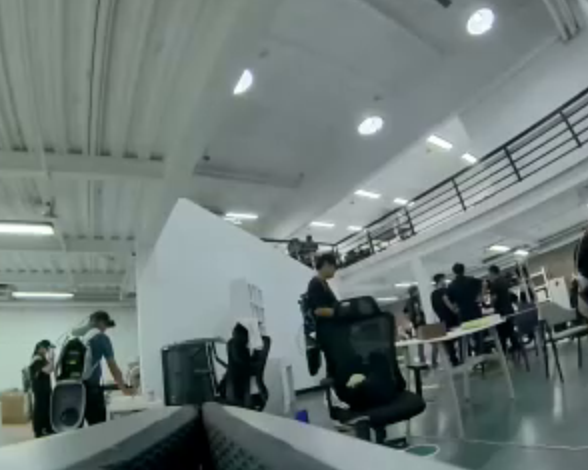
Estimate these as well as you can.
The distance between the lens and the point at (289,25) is 4.9m.
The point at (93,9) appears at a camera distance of 1.2m.
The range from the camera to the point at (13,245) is 2.8m.
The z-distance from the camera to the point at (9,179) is 2.1m.
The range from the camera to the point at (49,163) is 1.9m.
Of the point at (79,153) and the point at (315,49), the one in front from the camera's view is the point at (79,153).
